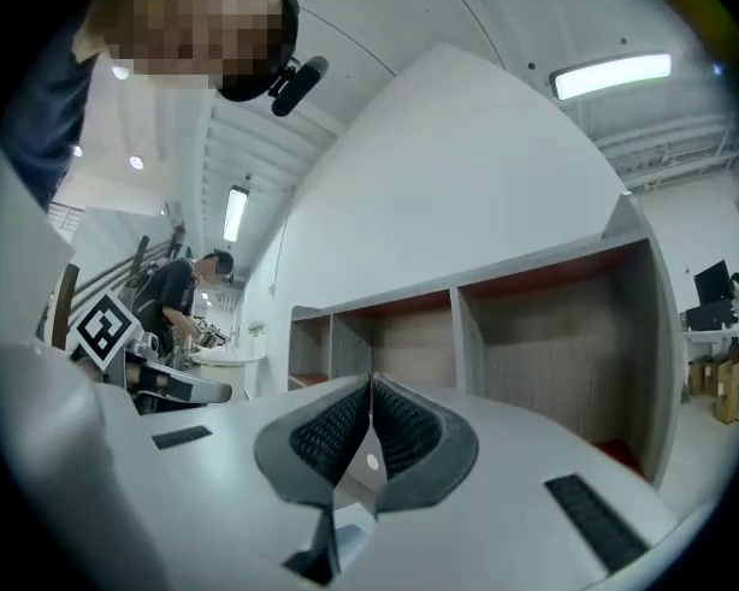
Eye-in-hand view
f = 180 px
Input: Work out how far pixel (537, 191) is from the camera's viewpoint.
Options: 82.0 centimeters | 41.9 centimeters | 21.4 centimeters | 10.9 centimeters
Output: 21.4 centimeters
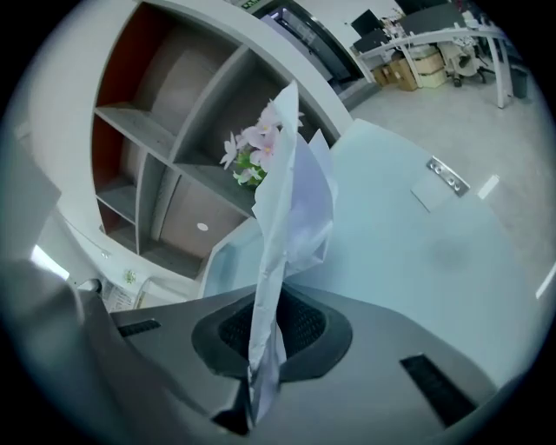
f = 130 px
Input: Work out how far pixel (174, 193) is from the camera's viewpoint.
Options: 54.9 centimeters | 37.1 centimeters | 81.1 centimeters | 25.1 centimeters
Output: 37.1 centimeters
